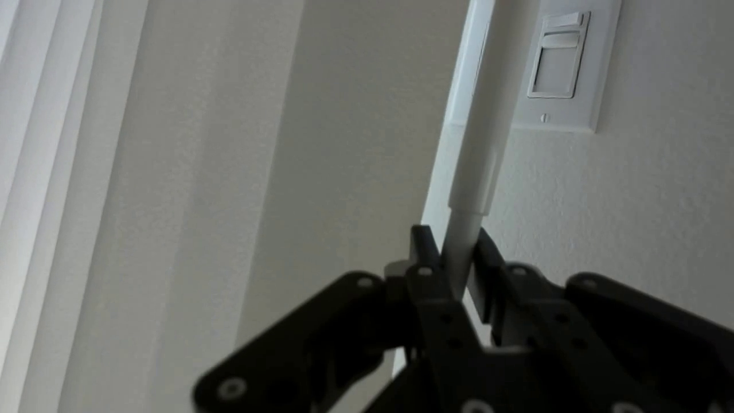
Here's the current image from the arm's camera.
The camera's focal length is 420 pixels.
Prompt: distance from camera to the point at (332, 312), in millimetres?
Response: 106 mm

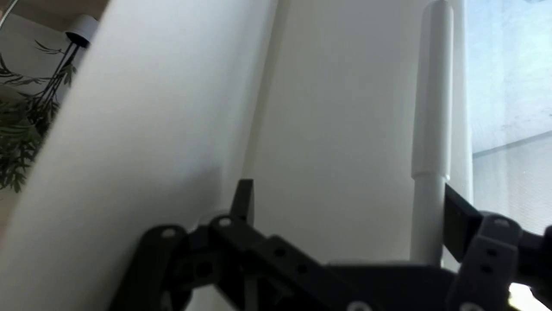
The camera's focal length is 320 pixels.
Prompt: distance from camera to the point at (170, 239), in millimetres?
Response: 103 mm

